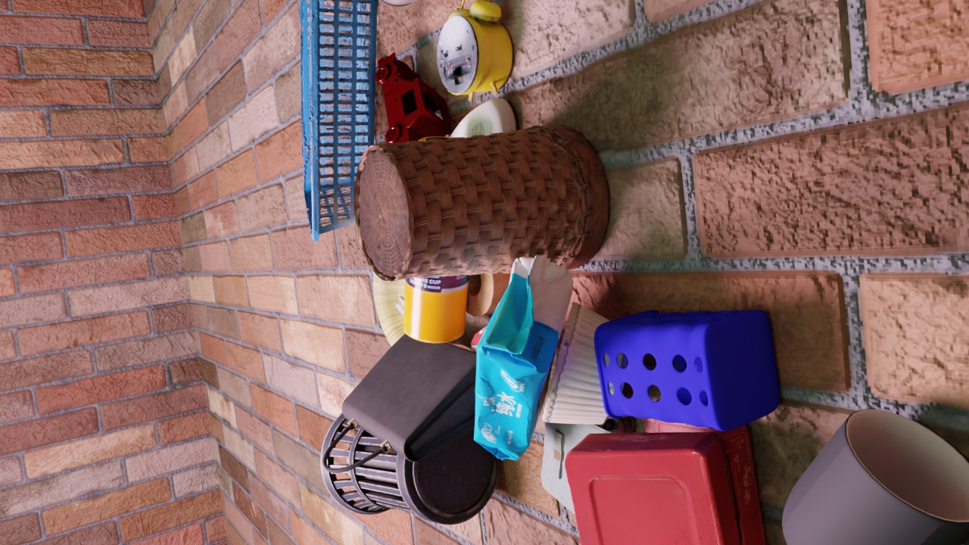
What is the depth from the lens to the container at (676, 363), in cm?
55.8
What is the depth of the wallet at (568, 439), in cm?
71.6
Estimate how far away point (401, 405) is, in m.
0.78
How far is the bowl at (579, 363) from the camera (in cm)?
64.5
